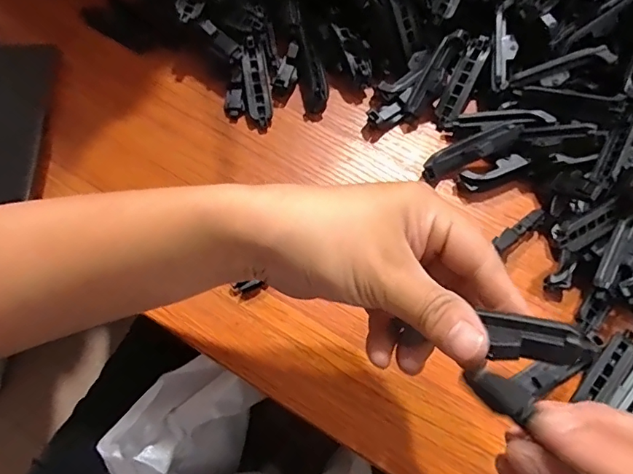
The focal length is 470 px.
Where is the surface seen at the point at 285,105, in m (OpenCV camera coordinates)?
(-0.025, -0.104, 0.375)

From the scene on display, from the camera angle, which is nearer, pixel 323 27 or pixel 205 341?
pixel 205 341

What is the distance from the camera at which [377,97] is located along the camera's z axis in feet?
1.226

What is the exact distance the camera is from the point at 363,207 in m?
0.194

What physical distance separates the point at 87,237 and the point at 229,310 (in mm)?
119

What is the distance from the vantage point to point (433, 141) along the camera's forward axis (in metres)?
0.367

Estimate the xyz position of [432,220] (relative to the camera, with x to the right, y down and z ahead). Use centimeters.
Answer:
(4.7, -0.7, 19.3)

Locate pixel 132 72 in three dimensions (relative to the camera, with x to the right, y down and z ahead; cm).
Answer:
(-15.0, -13.4, 38.6)

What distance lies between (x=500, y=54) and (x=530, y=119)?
0.057m

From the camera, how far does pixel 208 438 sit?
1.503 feet

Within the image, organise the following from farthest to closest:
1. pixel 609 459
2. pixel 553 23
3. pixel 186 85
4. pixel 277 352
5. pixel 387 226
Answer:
pixel 186 85 > pixel 553 23 > pixel 277 352 > pixel 387 226 > pixel 609 459

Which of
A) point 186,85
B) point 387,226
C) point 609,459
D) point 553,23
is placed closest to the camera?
point 609,459

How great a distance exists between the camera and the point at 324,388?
0.970 feet

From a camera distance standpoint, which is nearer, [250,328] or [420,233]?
[420,233]

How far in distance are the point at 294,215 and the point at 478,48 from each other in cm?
25.4

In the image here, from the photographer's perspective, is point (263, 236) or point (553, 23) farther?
point (553, 23)

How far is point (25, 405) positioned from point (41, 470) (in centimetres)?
51.9

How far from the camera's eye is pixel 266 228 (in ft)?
0.635

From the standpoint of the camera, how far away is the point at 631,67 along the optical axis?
13.37 inches

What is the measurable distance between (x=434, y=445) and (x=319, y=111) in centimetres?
25.3

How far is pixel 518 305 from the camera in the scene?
0.624ft

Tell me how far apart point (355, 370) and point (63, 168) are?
10.32 inches

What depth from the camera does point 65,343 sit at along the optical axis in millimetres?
886
